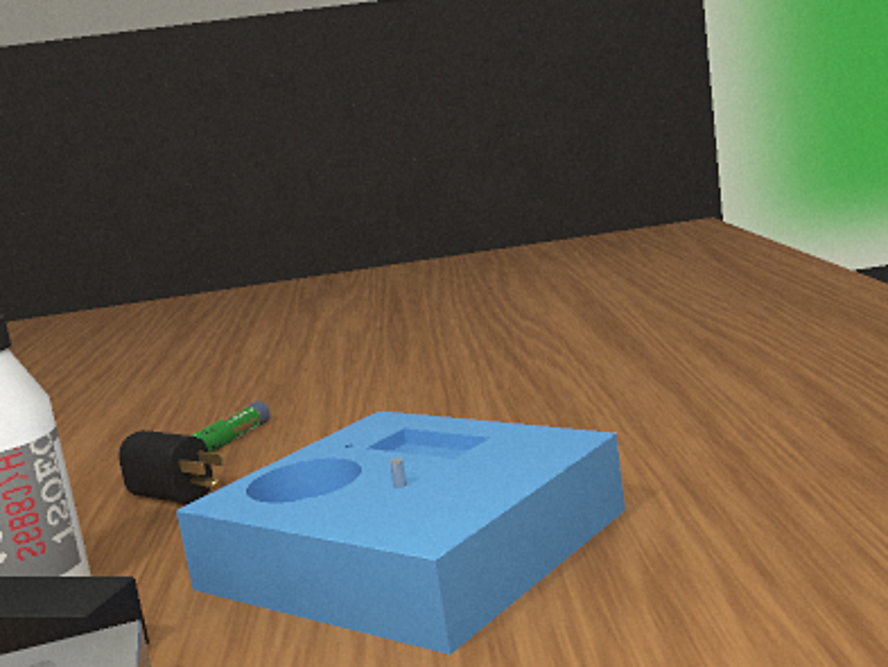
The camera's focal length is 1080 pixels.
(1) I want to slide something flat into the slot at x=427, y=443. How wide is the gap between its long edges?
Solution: 2.8 cm
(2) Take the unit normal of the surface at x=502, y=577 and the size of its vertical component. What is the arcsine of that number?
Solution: 0°
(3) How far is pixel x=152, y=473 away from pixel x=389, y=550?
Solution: 23.4 cm
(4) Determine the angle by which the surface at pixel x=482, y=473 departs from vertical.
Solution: 90°
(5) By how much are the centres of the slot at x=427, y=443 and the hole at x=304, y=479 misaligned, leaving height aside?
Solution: 6.1 cm
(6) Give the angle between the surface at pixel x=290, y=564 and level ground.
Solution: 90°
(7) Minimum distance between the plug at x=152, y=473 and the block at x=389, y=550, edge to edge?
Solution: 6.8 cm
